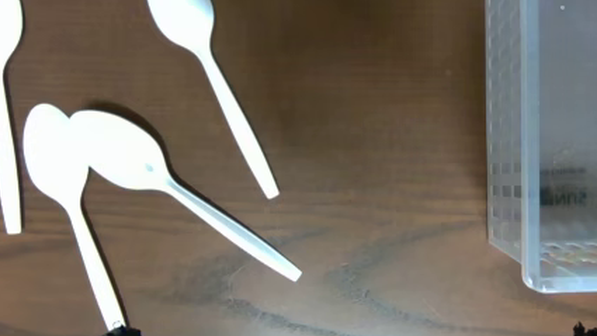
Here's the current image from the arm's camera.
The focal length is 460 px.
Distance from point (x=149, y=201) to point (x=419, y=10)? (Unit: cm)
21.3 centimeters or so.

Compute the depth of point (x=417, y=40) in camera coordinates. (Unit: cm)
Looks like 29.6 centimeters.

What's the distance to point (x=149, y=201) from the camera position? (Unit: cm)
Point (x=149, y=201) sits about 30.3 centimeters away.

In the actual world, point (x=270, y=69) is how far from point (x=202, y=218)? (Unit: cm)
roughly 10.5 centimeters

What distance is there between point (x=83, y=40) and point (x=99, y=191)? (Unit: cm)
Somewhere around 9.6 centimeters.

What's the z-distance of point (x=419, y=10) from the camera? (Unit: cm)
Roughly 29.6 centimeters.

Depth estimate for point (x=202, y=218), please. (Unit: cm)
I'd estimate 30.1 centimeters.

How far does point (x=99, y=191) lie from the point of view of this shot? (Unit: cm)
It's about 30.5 centimeters away.

